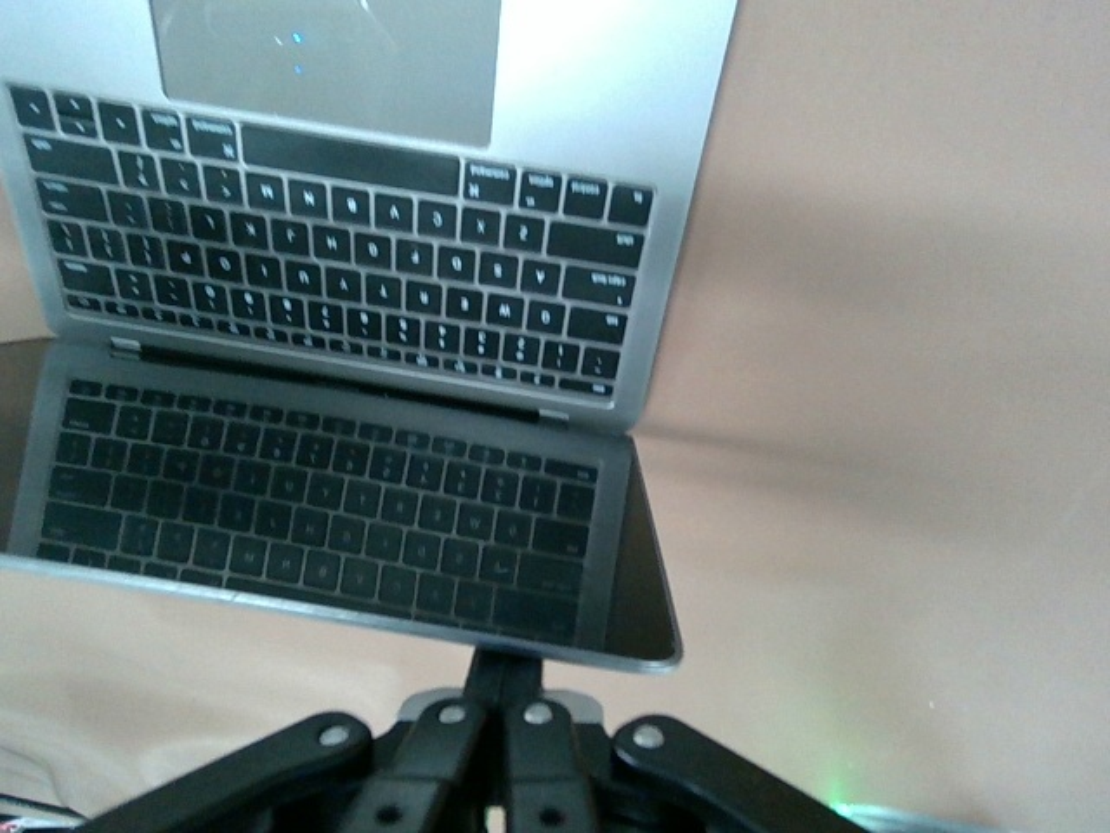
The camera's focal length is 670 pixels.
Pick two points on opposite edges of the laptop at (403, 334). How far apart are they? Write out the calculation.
Real size ~ 30.1 cm
Edges: (56, 334), (658, 334)
Size in pixels = 658 - 56 = 602 px
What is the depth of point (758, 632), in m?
0.41
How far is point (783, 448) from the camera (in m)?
0.34
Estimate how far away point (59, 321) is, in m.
0.33
